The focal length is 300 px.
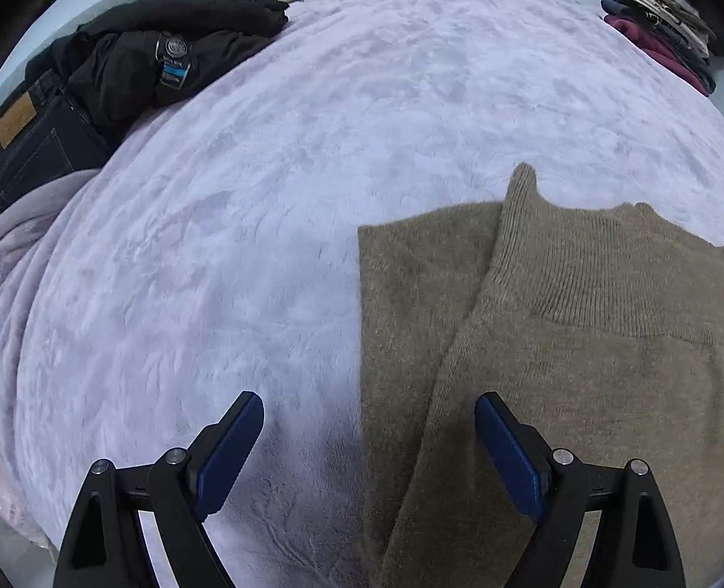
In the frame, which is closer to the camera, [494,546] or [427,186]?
[494,546]

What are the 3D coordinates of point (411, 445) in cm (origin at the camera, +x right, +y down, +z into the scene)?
(2.1, 6.3, 11.2)

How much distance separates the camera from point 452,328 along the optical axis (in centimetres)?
13.0

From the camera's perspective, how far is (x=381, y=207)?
6.62 inches

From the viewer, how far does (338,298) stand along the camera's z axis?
0.152 metres

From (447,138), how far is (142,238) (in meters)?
0.261

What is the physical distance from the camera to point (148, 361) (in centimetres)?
16.0

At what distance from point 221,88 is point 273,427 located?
405 millimetres

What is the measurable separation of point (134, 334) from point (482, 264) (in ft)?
0.765

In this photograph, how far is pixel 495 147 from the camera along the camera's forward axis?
17.3 centimetres

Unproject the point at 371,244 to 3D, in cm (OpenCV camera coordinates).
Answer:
(0.5, -2.5, 14.9)

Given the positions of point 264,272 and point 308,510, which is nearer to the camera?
point 308,510

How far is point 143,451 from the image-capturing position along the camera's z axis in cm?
13.5

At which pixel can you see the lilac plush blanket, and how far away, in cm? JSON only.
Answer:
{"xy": [221, 225], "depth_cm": 18.9}

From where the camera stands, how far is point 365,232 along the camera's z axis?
15.4cm

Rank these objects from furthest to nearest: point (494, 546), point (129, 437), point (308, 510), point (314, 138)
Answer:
point (314, 138) → point (129, 437) → point (308, 510) → point (494, 546)

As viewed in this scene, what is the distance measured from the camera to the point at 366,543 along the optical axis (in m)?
0.100

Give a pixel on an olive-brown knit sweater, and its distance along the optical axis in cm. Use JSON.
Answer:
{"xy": [582, 350], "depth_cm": 11.0}

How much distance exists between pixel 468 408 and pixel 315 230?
125 mm
